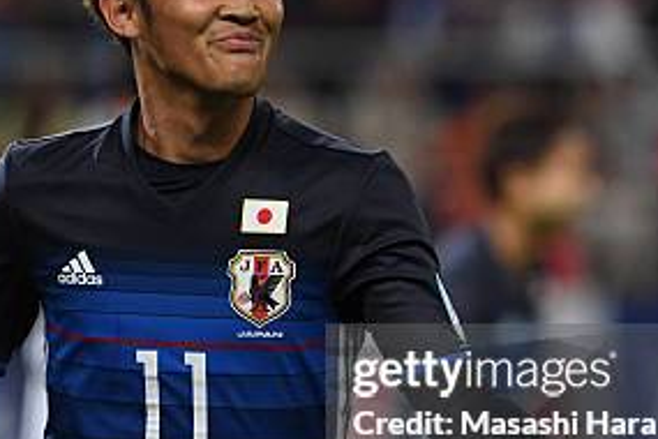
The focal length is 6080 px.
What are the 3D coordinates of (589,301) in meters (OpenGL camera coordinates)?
(1.20, -0.38, -28.03)

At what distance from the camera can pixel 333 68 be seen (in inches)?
1244

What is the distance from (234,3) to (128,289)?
55cm

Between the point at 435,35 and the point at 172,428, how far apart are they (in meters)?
21.5

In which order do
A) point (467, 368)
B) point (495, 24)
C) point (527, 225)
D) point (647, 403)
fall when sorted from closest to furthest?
point (467, 368) < point (527, 225) < point (647, 403) < point (495, 24)

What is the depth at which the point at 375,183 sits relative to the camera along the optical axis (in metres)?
10.5

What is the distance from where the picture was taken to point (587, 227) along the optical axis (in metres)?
29.1

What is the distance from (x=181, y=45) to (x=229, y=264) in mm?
407

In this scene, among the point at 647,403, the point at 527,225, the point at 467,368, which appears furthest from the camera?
the point at 647,403

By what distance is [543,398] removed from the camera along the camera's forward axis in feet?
35.0

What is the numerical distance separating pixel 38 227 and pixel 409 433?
0.77m

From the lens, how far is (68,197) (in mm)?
10813

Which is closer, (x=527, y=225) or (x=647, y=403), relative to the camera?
(x=527, y=225)

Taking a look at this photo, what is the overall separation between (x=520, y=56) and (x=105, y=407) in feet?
67.1

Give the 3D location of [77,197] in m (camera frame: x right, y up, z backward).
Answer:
(-0.45, 0.04, -10.80)

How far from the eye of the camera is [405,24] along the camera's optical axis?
33332 mm

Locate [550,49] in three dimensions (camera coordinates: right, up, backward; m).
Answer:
(1.16, 0.89, -31.96)

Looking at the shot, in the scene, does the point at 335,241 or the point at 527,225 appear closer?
the point at 335,241

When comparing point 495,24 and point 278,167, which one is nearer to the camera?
point 278,167

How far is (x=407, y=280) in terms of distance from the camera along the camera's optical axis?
10278mm

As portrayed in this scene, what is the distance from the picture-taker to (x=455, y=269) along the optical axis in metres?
16.9

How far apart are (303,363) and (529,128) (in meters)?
7.14

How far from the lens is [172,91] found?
10732mm
